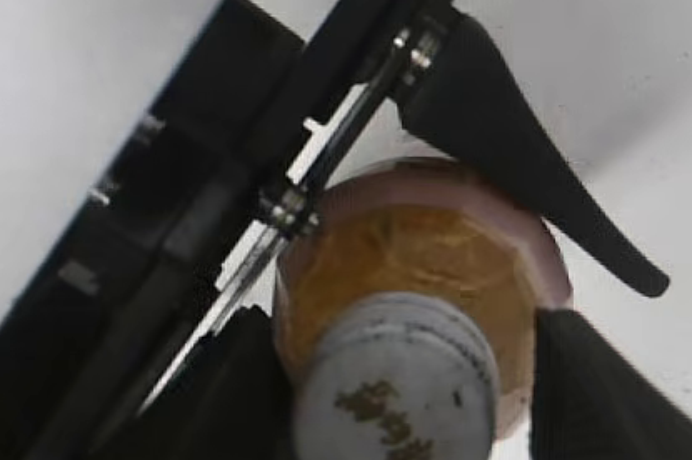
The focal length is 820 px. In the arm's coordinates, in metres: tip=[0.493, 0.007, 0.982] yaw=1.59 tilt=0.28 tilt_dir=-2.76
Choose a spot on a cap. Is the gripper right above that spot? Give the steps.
Cap: at (394, 409)
Spot straight below the gripper: (404, 378)
Gap right in the picture ≈ -0.001 m
Gap up in the picture ≈ -0.002 m
Picture right, in the arm's axes = (cos(yaw), sin(yaw)) = (cos(1.59), sin(1.59)) = (-0.019, 1.000)
Picture up, in the arm's axes = (-sin(yaw), cos(yaw)) = (-1.000, -0.019)
Move = gap right · picture right + gap up · picture up = -0.001 · (-0.019, 1.000) + (-0.002) · (-1.000, -0.019) = (0.002, -0.001) m
Goal = tip + move = (0.493, 0.007) + (0.002, -0.001) = (0.495, 0.006) m
Length of the move = √(0.002² + (-0.001)²) = 0.002 m
Lined up (within 0.02 m)? 0.002 < 0.02, so yes
